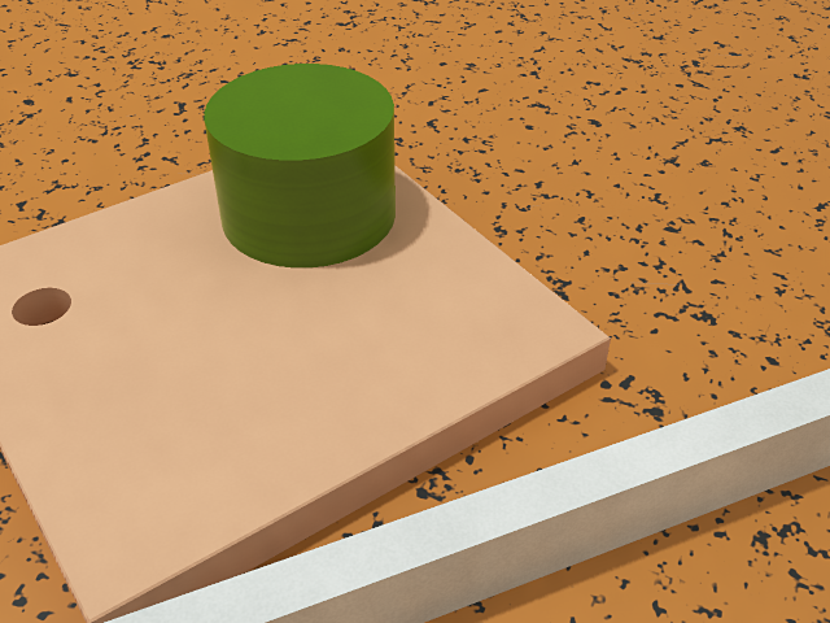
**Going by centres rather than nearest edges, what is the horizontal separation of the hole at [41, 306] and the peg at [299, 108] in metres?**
0.084 m

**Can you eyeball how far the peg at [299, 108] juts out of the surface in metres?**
0.037 m

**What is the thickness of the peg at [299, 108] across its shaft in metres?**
0.055 m

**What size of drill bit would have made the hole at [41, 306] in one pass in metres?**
0.016 m

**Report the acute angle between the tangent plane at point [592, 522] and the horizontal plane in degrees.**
90 degrees

